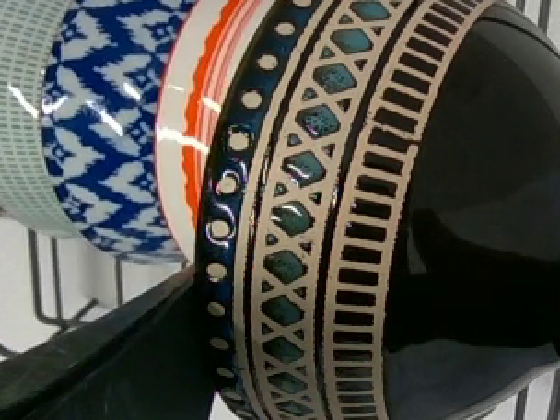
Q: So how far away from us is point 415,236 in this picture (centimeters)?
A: 11.5
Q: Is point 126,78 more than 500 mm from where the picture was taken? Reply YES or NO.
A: NO
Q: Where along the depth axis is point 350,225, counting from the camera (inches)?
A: 4.5
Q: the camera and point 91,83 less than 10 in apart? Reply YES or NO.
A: YES
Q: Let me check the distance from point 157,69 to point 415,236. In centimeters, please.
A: 12.1
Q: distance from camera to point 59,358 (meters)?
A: 0.101
